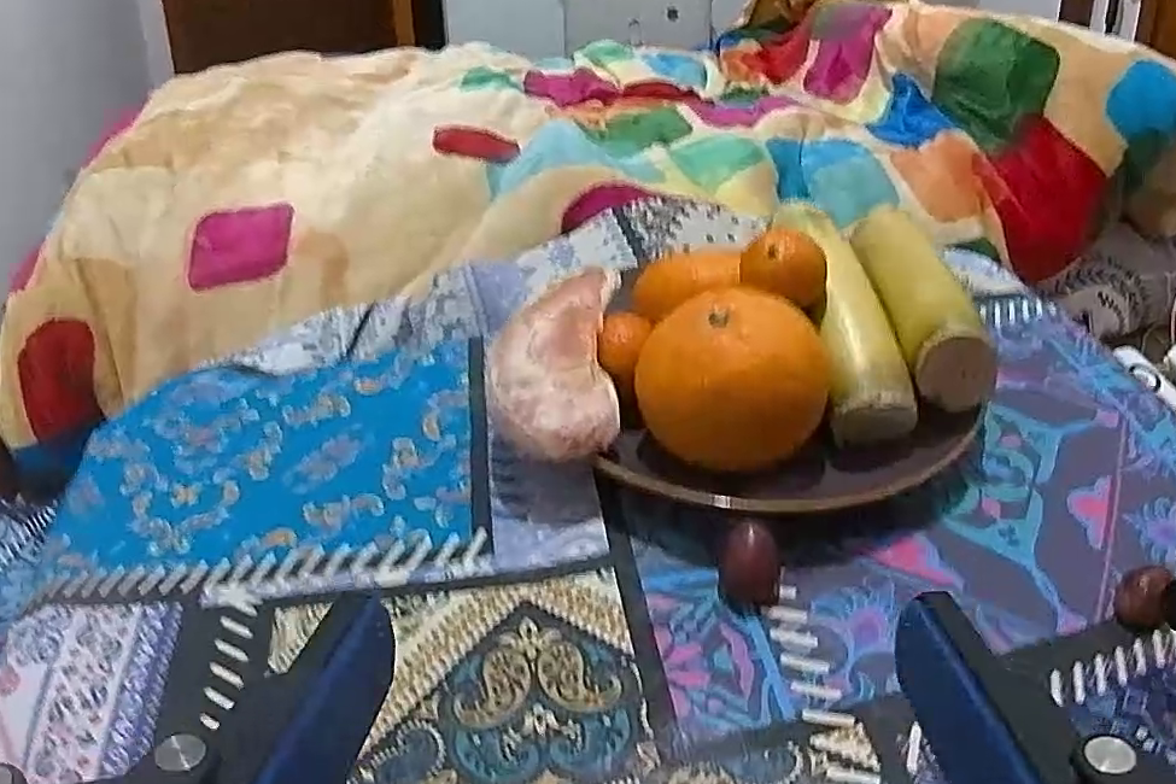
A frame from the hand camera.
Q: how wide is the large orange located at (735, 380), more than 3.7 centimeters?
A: yes
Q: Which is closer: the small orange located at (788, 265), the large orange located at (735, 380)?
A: The nearer one is the large orange.
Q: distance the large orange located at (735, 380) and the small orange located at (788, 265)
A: About 6.1 centimeters, straight-line.
